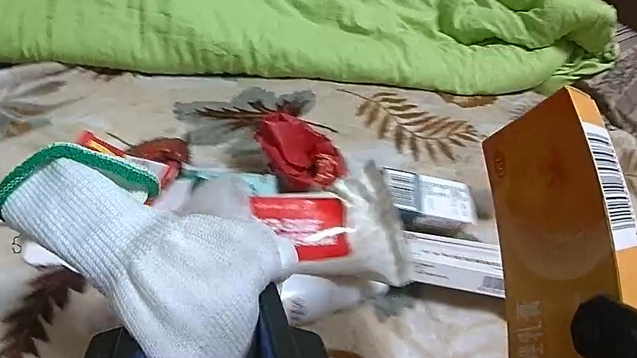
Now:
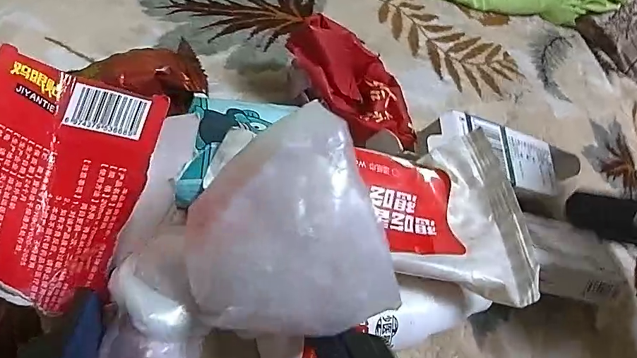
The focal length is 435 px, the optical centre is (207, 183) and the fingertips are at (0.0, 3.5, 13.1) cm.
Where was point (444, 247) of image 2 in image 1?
[342, 251]
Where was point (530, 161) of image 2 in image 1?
[443, 197]
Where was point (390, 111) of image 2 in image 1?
[333, 173]
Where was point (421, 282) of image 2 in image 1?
[328, 276]
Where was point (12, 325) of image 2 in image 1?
[69, 282]
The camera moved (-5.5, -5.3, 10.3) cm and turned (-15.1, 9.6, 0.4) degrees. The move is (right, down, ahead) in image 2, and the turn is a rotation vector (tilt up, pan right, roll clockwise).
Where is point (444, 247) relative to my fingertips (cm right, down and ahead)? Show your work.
In image 1: (342, 251)
Lens distortion: too large to triangulate
Depth by eye ≈ 13.2 cm
Right of the camera ≈ 8.1 cm
Down from the camera ≈ 2.2 cm
From the fingertips = (right, down, depth) − fingertips = (8.1, 2.2, 13.2) − (0.0, 3.5, 13.1) = (8.1, -1.3, 0.1) cm
If I closed now, would that point be between the fingertips? no
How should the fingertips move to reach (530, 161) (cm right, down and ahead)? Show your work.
In image 1: (443, 197)
Lens distortion: too large to triangulate
Depth by eye ≈ 18.3 cm
Right of the camera ≈ 17.1 cm
Down from the camera ≈ -1.2 cm
From the fingertips = (right, down, depth) − fingertips = (17.1, -1.2, 18.3) − (0.0, 3.5, 13.1) = (17.1, -4.7, 5.2) cm
If I closed now, would that point be between the fingertips? no
